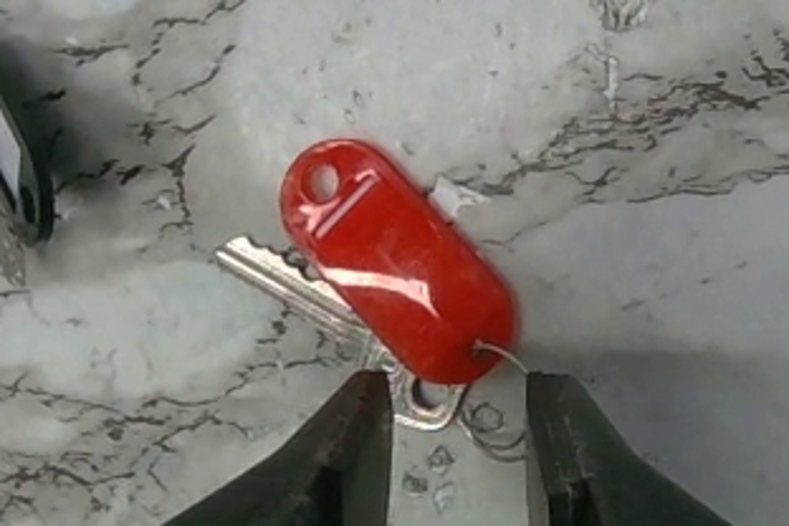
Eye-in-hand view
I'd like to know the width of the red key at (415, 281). Close to 2.2 centimeters.
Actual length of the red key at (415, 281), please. It's about 4.9 centimeters long.
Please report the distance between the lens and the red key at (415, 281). The red key at (415, 281) sits about 16.5 centimeters away.
